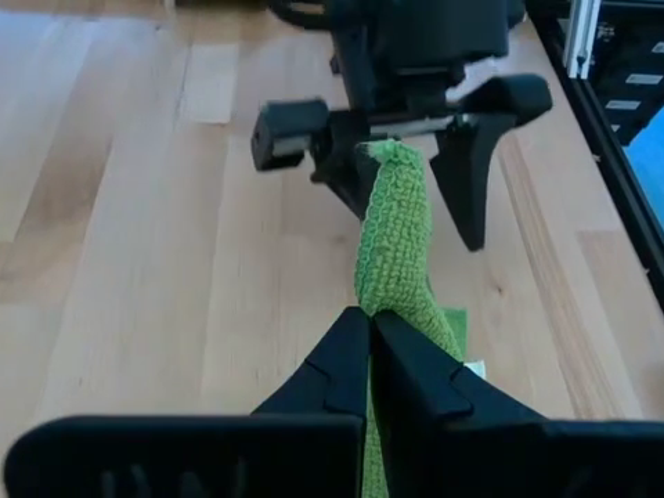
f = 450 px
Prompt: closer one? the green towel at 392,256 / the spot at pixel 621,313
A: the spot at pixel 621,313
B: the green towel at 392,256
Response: B

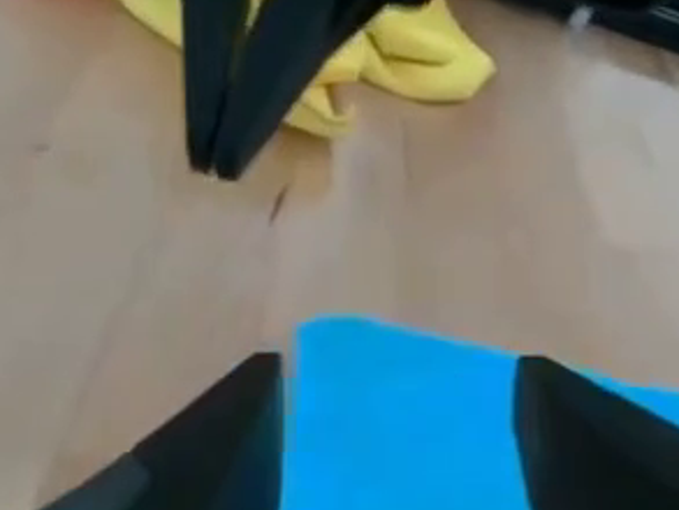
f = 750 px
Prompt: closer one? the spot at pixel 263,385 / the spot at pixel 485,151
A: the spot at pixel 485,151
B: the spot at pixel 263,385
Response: B

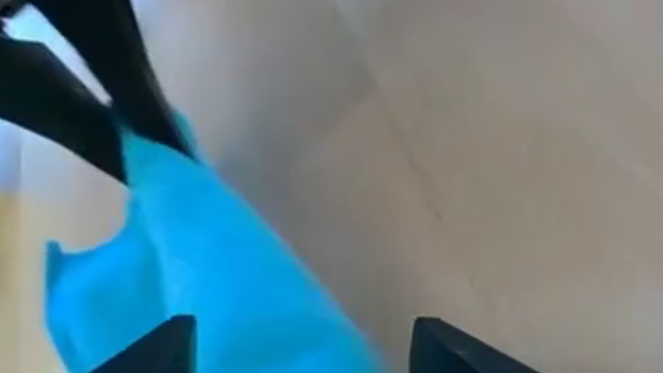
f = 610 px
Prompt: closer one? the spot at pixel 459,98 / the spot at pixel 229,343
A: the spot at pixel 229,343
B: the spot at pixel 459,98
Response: A

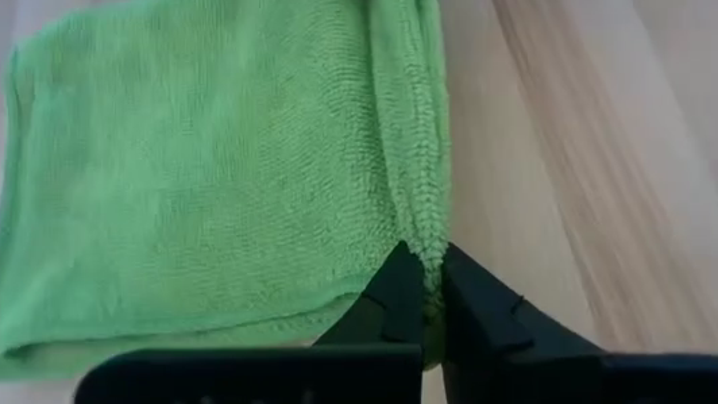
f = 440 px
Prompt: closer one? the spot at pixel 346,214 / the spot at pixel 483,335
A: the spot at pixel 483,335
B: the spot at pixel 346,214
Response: A

